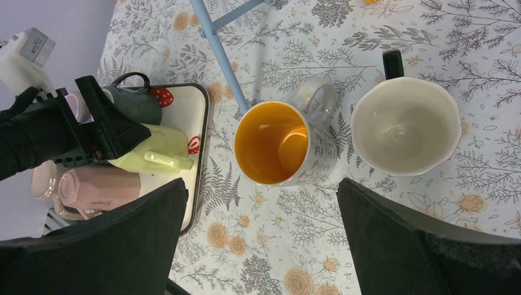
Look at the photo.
(1) With the gripper camera view in mind, would the mug seen at (x=406, y=124) be narrower than 1.5 inches?
(a) No
(b) Yes
Solution: a
(2) Tell me which way the black handle seen at (x=393, y=66) should move sideways to be centred in the frame.
(a) left
(b) right
Solution: a
(3) What 3D move in camera directions (left/right, up/down, forward/back) takes the black handle seen at (x=393, y=66) to the position of the mug seen at (x=406, y=124)?
(a) right 2.0 inches; up 1.8 inches; forward 2.9 inches
(b) right 2.0 inches; down 1.8 inches; forward 2.9 inches
(c) left 2.0 inches; down 1.8 inches; forward 2.9 inches
(d) left 2.0 inches; up 1.8 inches; forward 2.9 inches
Solution: b
